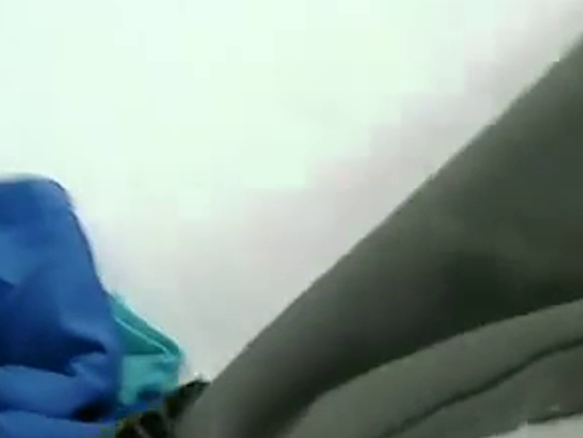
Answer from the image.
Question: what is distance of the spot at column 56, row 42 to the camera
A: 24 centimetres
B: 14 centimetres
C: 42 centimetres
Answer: C: 42 centimetres

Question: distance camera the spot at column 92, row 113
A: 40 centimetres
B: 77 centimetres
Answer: A: 40 centimetres

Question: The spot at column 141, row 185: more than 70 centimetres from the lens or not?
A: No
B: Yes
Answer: A: No

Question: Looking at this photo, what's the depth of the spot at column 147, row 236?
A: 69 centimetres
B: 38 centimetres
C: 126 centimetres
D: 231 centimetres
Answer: B: 38 centimetres

